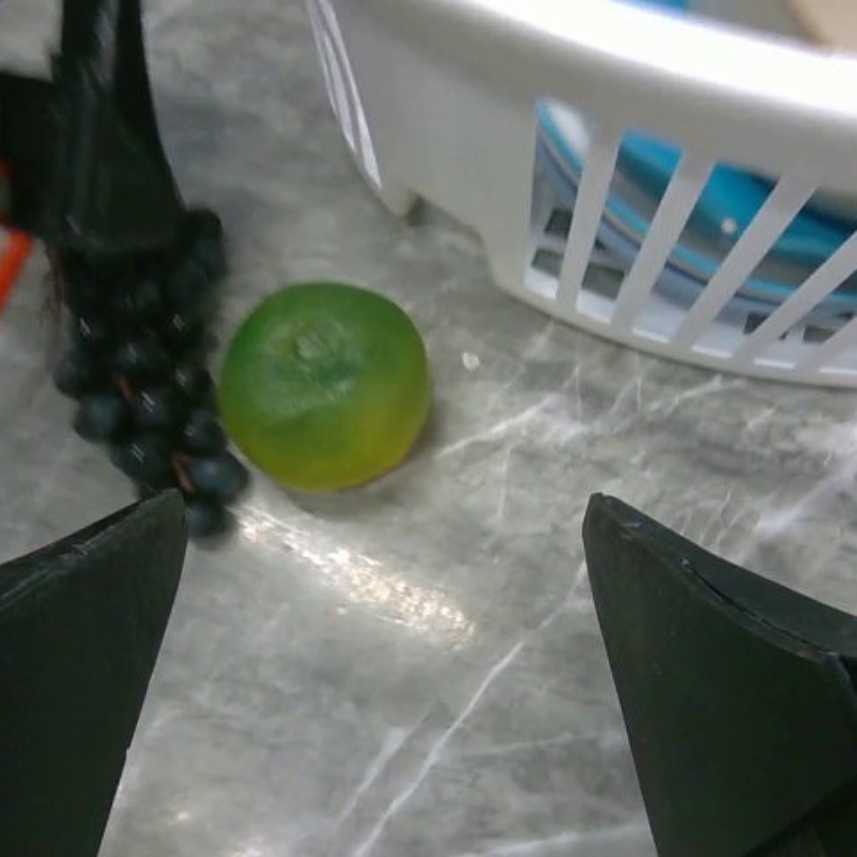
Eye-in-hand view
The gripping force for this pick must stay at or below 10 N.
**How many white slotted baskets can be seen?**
One

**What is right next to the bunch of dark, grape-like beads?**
A round green and yellow fruit-like object is next to the bunch.

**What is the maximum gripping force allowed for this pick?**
The maximum gripping force allowed is 10 N.

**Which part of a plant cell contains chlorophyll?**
The chloroplast

**How far would the fingers have to move in a straight line to touch the green plastic lime at (325, 384)? Report lengths in mm. Tell me briefly.**
85 millimetres.

**how far forward must the claw go to be level with the round basket at (661, 81)
Report lengths in mm. Tell me briefly.**
Close to 52 millimetres.

**how far from the spot at (729, 197) are the gripper tips right now
Report lengths in mm. Tell me briefly.**
It's 136 millimetres.

**teleop check: sideways distance from claw to the round basket at (661, 81)? Report lengths in mm. Tell me briefly.**
52 millimetres to the right, approximately.

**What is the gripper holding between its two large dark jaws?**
Nothing

